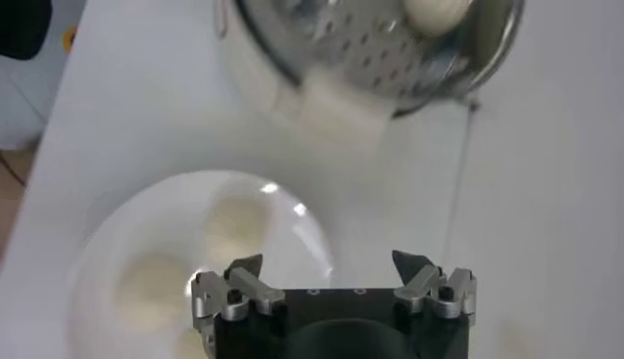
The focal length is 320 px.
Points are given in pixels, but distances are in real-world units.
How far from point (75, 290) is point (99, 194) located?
10.9cm

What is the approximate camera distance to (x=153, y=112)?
0.396 metres

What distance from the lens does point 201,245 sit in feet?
1.351

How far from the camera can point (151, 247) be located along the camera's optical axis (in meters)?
0.389

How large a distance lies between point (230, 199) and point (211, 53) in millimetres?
195

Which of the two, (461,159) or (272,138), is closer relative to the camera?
(272,138)

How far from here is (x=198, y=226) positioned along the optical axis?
0.409m

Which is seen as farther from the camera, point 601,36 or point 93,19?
point 601,36

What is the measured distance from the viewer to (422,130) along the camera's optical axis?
1.828 ft

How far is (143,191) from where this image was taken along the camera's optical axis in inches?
14.97

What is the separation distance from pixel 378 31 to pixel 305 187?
0.231 metres

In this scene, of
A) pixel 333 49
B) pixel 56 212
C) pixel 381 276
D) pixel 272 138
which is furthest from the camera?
pixel 381 276

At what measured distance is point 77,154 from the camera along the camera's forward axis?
14.36 inches

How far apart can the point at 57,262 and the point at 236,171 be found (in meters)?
0.225

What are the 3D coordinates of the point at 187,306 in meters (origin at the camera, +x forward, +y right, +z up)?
(0.406, -0.161, -0.154)

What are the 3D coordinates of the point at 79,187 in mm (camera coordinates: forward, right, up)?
(365, -270, -3)

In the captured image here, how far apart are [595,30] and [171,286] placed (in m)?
0.779

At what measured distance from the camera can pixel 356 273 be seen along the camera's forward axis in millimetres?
506

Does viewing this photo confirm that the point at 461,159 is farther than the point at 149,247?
Yes

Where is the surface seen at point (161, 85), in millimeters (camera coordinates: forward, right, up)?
(399, -191, 125)

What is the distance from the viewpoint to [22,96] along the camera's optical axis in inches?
29.64

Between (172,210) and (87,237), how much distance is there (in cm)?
9.5

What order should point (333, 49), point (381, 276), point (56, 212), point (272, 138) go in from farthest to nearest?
point (381, 276)
point (272, 138)
point (56, 212)
point (333, 49)
